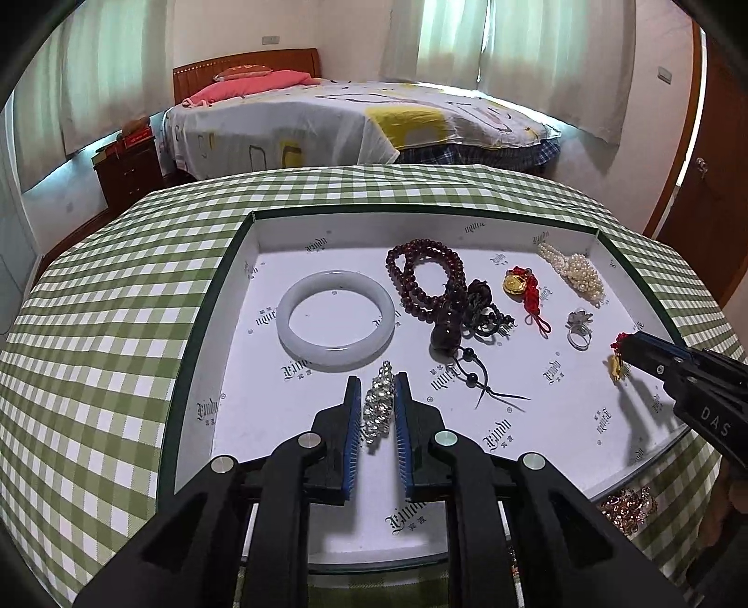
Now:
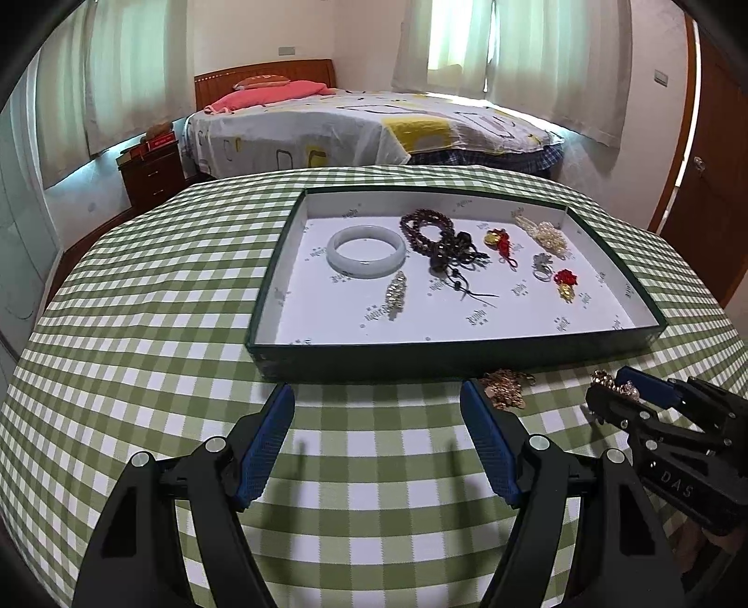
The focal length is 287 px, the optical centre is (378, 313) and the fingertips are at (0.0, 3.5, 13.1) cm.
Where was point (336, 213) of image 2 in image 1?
[298, 243]
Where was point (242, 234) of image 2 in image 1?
[177, 277]
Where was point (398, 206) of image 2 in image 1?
[384, 233]
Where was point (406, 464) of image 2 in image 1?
out of view
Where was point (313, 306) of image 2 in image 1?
[256, 424]
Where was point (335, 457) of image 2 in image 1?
out of view
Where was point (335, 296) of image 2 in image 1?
[288, 405]
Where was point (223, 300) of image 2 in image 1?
[146, 396]
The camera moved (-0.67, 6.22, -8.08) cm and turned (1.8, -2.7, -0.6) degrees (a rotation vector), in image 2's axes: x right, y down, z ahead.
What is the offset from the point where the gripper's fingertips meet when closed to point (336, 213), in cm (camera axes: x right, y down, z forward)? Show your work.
Match in image 1: (298, 243)
Lens distortion: too large to triangulate
Depth ~ 29.7 cm
Right of the camera ~ -4.5 cm
Down from the camera ~ -10.9 cm
From the fingertips = (right, down, depth) - fingertips = (-4.5, -10.9, 29.7) - (0.0, 3.5, 13.1) = (-4.5, -14.4, 16.6) cm
Between the fingers? no
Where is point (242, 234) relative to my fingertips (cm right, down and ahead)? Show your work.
Match in image 1: (177, 277)
Lens distortion: too large to triangulate
Depth ~ 28.2 cm
Right of the camera ~ -14.9 cm
Down from the camera ~ -8.7 cm
From the fingertips = (right, down, depth) - fingertips = (-14.9, -8.7, 28.2) - (0.0, 3.5, 13.1) = (-14.9, -12.2, 15.1) cm
Between the fingers? no
